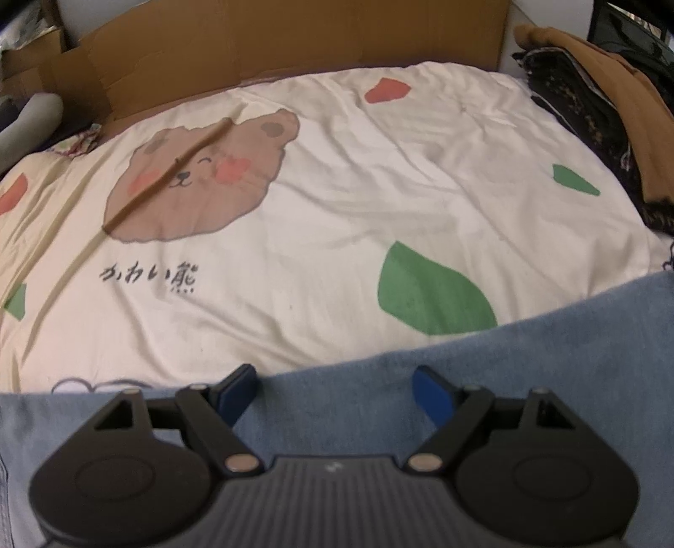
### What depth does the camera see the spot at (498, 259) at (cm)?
About 18.3 cm.

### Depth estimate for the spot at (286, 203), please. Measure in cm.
About 22.0 cm.

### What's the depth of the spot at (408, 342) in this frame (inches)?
About 6.4 in.

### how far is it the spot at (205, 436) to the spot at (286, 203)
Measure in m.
About 0.182 m.

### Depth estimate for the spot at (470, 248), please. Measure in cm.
About 18.9 cm.

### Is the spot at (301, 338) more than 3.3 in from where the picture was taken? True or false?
True.

